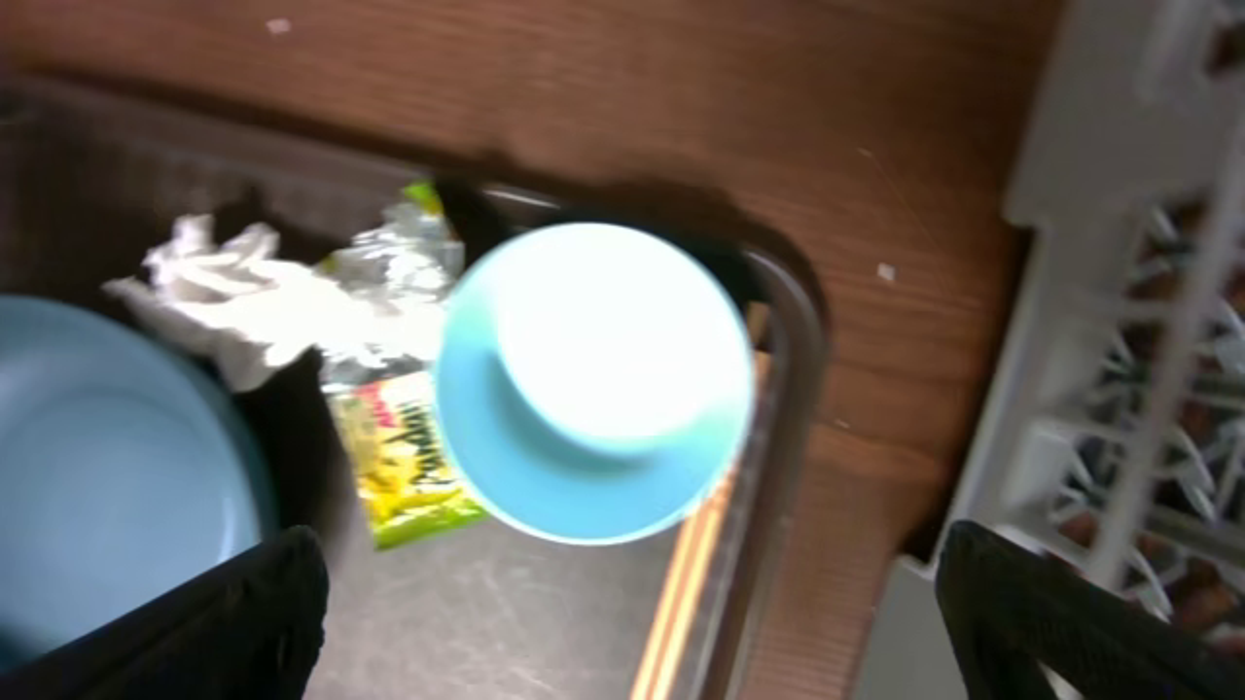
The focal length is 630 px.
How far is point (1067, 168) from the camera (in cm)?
24.1
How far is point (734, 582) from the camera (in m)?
0.281
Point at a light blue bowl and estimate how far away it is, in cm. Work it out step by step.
Pixel: (586, 492)
Edge pixels: (595, 224), (595, 543)
Apparent size = 543 - 224 = 319 px
Real size ≈ 12.1 cm
Distance = focal length · real size / apparent size = 630 · 12.1 / 319 = 23.9 cm
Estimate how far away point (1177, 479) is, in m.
0.263
